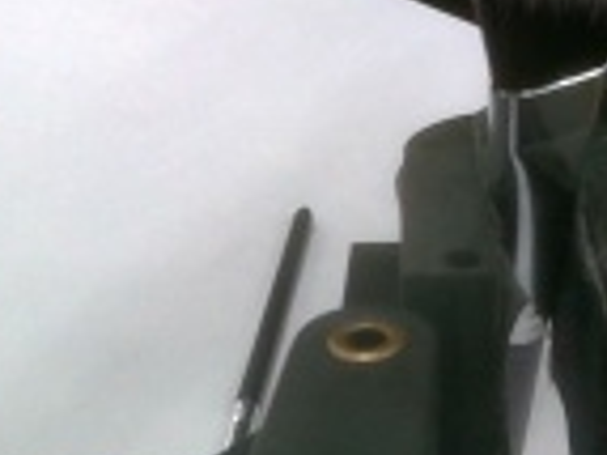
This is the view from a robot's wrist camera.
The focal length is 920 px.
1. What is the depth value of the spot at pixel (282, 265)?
Approx. 33.9 cm
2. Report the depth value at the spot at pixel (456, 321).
Approx. 7.7 cm
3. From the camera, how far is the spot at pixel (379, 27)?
Approx. 51.1 cm
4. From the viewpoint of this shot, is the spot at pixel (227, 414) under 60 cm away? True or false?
True
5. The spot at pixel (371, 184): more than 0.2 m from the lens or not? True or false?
True
